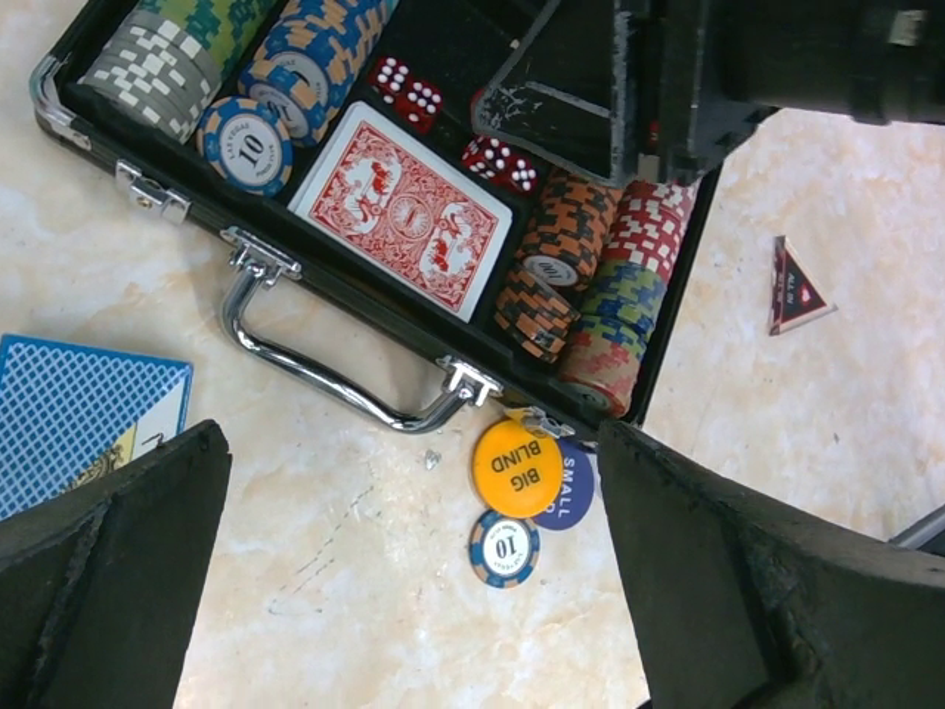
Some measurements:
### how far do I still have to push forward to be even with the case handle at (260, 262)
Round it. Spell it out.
eleven centimetres

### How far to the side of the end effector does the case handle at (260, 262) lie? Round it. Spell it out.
six centimetres to the left

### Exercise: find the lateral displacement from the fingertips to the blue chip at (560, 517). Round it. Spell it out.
eight centimetres to the right

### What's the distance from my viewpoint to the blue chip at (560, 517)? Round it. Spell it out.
thirty-three centimetres

